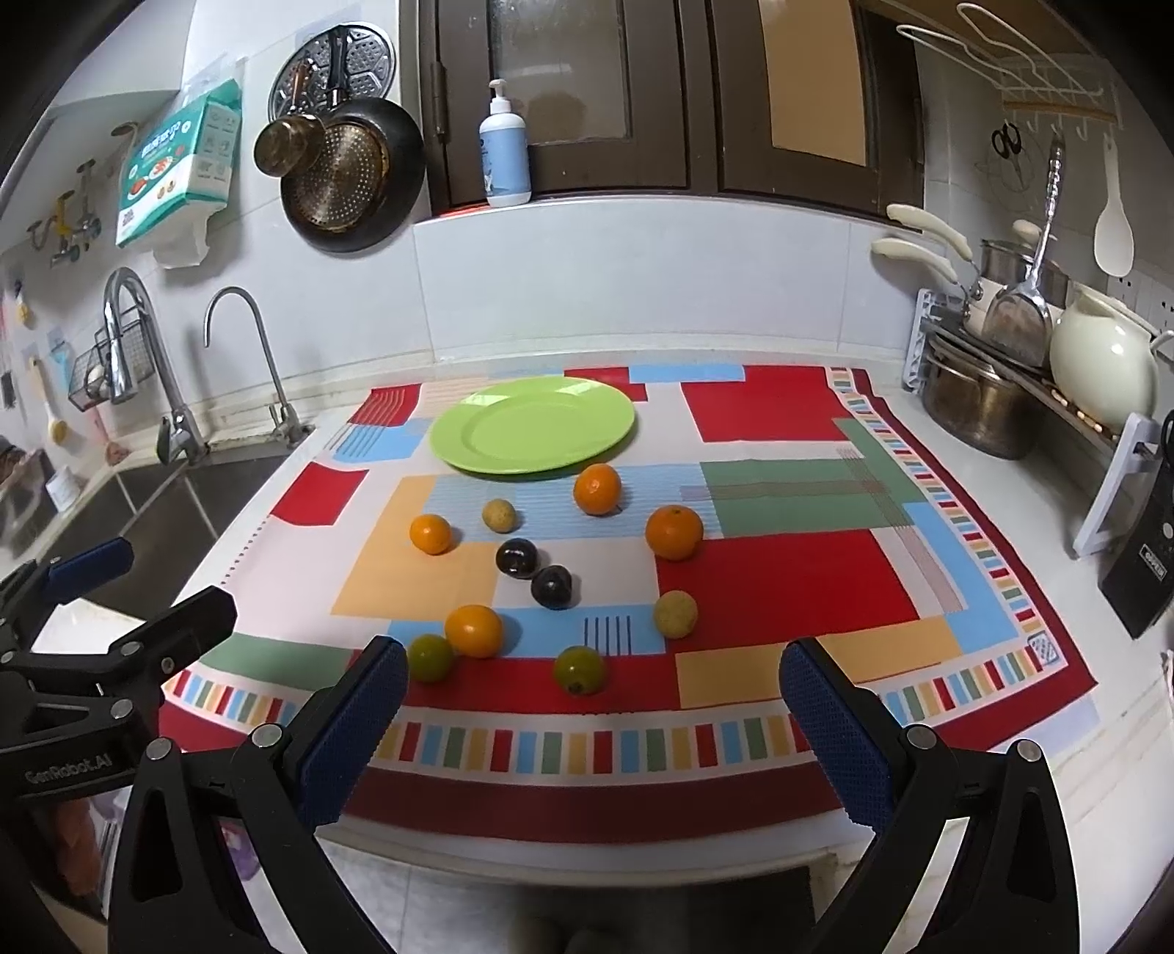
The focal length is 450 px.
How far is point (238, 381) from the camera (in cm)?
59.9
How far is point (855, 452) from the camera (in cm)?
42.8
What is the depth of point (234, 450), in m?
0.578
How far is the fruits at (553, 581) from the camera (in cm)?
29.0
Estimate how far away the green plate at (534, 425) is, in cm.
48.0
